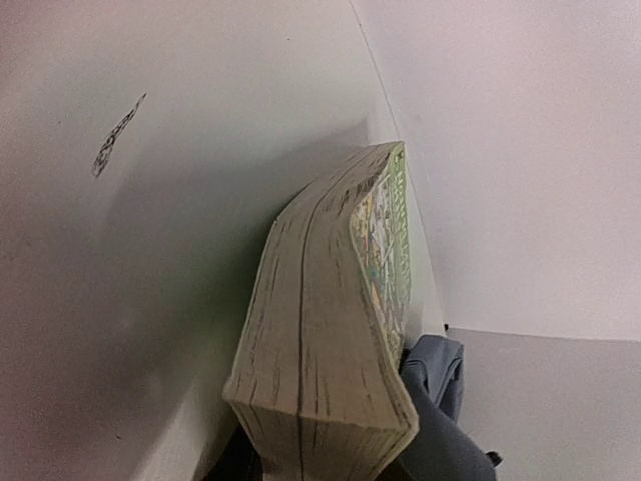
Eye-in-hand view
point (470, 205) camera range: 42.7 centimetres
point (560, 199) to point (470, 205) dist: 12.6 centimetres
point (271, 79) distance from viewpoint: 13.0 centimetres
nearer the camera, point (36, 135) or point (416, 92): point (36, 135)
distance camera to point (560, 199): 35.3 centimetres
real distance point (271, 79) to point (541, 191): 37.7 centimetres
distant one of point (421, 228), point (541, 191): point (421, 228)
